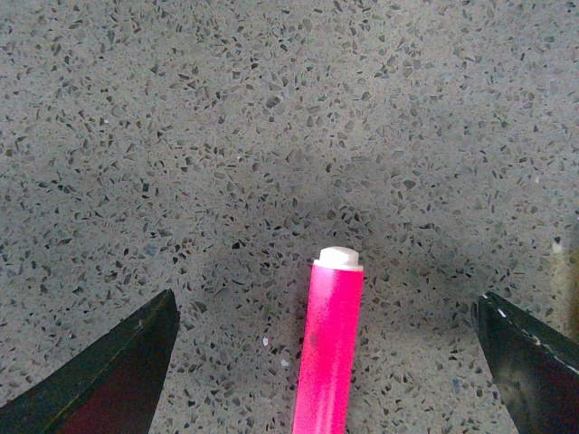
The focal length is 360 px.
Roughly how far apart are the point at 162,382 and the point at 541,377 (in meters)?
0.088

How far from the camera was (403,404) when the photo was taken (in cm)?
11.1

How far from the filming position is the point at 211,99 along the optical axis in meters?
0.116

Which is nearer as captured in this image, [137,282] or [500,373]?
[500,373]

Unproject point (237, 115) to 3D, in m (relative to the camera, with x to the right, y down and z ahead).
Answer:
(-0.017, -0.034, 0.115)

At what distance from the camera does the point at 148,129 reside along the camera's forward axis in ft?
0.376

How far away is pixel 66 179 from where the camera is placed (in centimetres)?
11.4

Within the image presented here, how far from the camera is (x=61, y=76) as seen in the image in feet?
0.378

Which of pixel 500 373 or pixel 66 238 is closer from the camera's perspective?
pixel 500 373

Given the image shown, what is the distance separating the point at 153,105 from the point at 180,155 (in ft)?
0.062

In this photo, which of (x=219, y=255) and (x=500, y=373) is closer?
(x=500, y=373)

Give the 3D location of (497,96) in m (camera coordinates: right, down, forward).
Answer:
(0.068, -0.041, 0.117)

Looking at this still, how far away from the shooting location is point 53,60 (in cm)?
11.6

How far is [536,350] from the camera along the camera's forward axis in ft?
0.248

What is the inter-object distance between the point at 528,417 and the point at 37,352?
0.135 m

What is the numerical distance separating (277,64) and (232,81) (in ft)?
0.051

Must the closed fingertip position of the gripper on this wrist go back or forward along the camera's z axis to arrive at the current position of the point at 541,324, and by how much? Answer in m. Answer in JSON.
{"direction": "back", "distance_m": 0.019}

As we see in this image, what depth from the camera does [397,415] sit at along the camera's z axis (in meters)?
0.111

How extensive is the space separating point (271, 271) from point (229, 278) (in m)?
0.013

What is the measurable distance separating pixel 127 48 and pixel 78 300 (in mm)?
82

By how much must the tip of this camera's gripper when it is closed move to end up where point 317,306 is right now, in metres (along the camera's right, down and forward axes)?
(0.000, 0.002, 0.003)

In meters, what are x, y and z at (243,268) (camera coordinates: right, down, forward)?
(-0.014, 0.015, 0.113)

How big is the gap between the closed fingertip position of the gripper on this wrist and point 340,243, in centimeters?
2.2

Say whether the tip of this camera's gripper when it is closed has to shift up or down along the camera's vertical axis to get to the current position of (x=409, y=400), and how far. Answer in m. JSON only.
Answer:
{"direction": "down", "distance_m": 0.034}

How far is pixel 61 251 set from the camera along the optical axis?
112mm
